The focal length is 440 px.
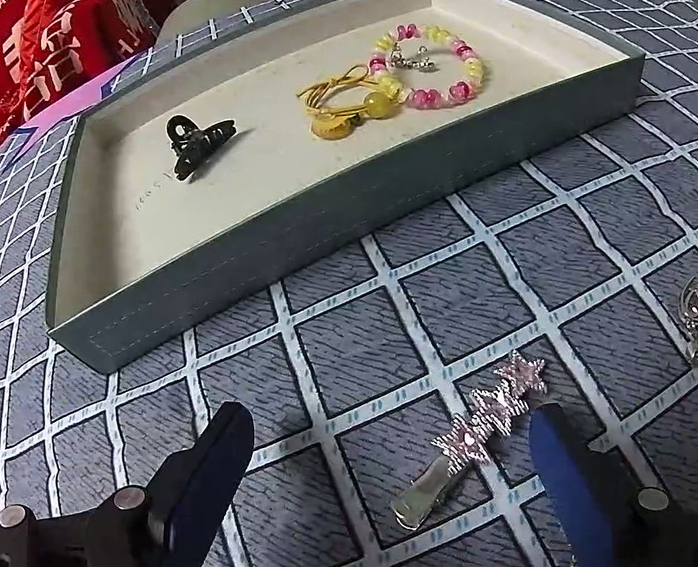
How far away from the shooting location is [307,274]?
0.168 metres

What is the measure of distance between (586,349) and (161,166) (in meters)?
0.236

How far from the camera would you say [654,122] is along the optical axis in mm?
179

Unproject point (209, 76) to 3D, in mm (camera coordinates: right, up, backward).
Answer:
(-103, 150, -287)

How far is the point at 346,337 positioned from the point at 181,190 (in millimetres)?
131

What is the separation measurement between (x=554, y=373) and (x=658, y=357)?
3.7cm

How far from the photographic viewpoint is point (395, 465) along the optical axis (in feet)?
0.393

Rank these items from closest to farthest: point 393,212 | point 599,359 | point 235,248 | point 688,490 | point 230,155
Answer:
point 688,490 → point 599,359 → point 235,248 → point 393,212 → point 230,155

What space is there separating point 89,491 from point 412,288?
5.67 inches

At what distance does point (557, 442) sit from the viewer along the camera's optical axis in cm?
8.2

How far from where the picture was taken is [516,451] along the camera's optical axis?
0.370 feet

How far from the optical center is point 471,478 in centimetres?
11.2

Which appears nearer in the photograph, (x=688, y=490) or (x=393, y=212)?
(x=688, y=490)

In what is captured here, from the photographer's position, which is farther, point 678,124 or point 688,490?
point 678,124

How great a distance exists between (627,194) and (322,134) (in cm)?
14.2

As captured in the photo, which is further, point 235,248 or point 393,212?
point 393,212

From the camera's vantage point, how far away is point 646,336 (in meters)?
0.121

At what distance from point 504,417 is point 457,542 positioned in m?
0.039

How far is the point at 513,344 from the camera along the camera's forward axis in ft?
0.433

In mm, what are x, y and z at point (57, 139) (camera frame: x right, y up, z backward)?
(-281, 137, -343)

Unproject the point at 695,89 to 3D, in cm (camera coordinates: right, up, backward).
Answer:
(21.1, 12.3, -19.3)

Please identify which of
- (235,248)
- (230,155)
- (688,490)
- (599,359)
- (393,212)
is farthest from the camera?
(230,155)

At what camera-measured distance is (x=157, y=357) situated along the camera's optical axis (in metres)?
0.162
